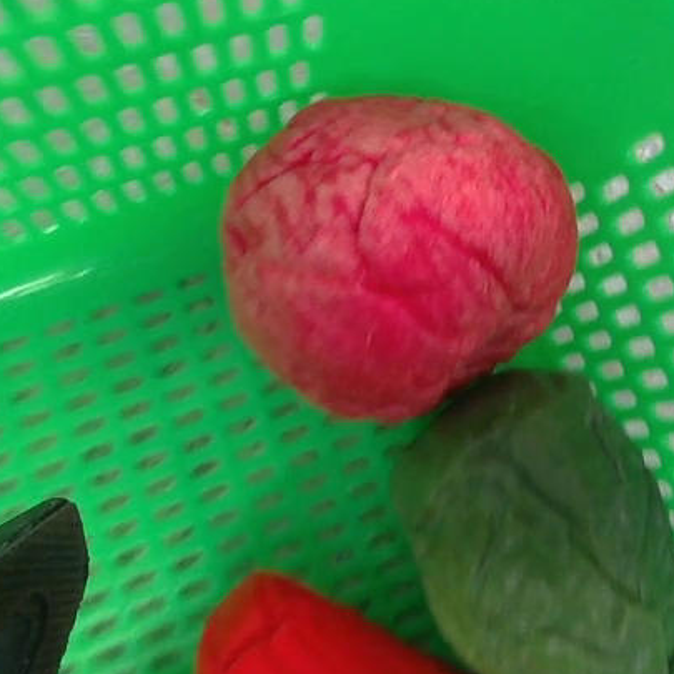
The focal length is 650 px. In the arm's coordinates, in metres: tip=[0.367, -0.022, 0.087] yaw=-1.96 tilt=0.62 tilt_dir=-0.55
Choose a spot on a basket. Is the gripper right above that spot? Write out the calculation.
Basket: at (44, 62)
Going straight down, the gripper lands at: (363, 478)
Error right in the picture: about -0.058 m
Error up in the picture: about 0.077 m
Picture right, in the arm's axes = (cos(yaw), sin(yaw)) = (cos(-1.96), sin(-1.96)) = (-0.379, -0.925)
Picture up, in the arm's axes = (-sin(yaw), cos(yaw)) = (0.925, -0.379)
Move = error right * picture right + error up * picture up = -0.058 * (-0.379, -0.925) + 0.077 * (0.925, -0.379) = (0.093, 0.024) m
Goal = tip + move = (0.367, -0.022) + (0.093, 0.024) = (0.460, 0.002) m
Length of the move = sqrt(0.093^2 + 0.024^2) = 0.096 m
Lined up (within 0.02 m)? 0.096 >= 0.02, so no
